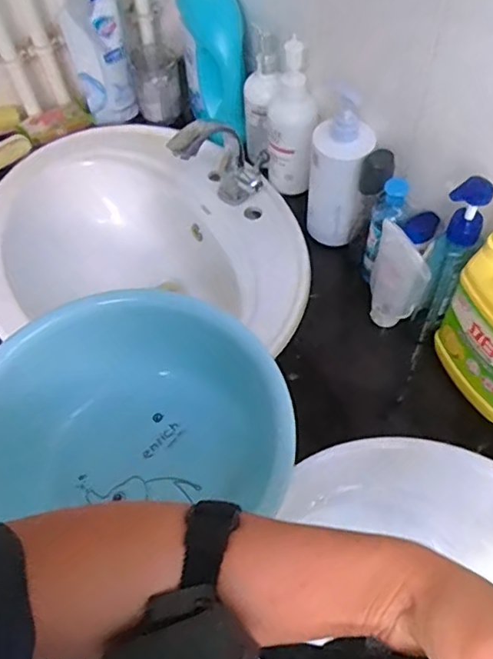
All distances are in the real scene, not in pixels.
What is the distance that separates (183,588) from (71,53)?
0.91m

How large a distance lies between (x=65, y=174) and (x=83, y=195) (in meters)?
0.05

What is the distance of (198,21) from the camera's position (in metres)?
0.89

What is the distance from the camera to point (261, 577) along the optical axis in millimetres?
277

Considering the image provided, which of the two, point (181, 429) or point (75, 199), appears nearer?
point (181, 429)

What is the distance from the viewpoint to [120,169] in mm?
949

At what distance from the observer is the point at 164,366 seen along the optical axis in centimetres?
66.8

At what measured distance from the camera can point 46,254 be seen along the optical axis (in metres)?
0.90

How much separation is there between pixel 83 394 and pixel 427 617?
20.35 inches

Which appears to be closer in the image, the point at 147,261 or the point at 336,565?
the point at 336,565

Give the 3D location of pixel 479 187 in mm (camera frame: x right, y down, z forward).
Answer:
(235, -143, 574)

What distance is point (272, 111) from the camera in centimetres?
85.0

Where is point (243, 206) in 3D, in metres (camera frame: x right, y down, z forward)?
(-0.003, -0.187, 0.897)

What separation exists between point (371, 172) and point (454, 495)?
0.40 meters

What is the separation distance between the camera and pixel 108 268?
0.96m

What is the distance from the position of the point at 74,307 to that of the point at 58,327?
28 mm

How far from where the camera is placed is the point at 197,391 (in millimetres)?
669

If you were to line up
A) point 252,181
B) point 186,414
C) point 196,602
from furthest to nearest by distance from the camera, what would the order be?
point 252,181 > point 186,414 > point 196,602

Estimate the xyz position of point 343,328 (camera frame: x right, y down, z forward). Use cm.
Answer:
(13.5, 0.0, 78.5)

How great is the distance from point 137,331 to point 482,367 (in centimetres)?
39.3

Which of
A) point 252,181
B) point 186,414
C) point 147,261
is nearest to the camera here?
point 186,414

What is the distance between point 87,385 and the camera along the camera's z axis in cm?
67.5

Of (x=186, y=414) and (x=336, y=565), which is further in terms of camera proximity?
(x=186, y=414)
